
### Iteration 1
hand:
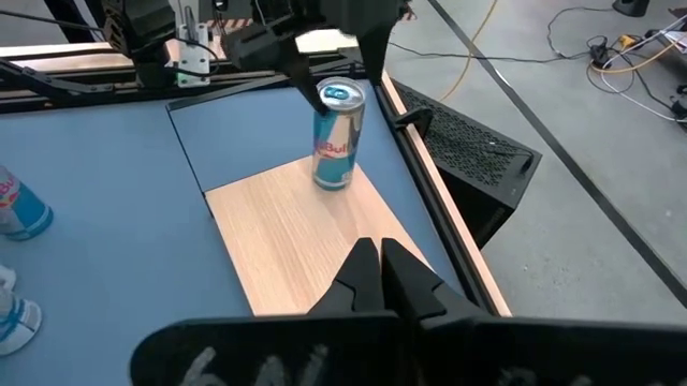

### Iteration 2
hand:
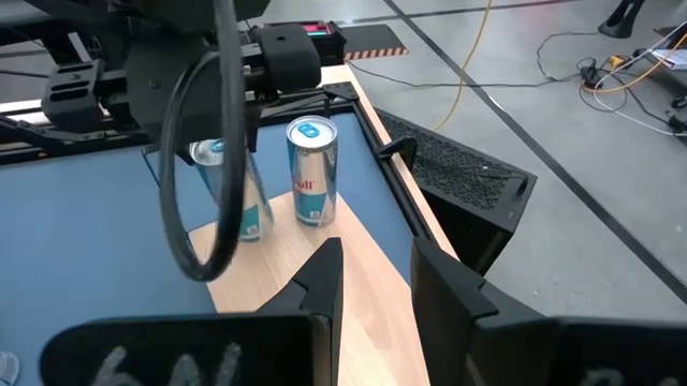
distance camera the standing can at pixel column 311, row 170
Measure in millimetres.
362mm
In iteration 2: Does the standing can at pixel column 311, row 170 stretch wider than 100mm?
no
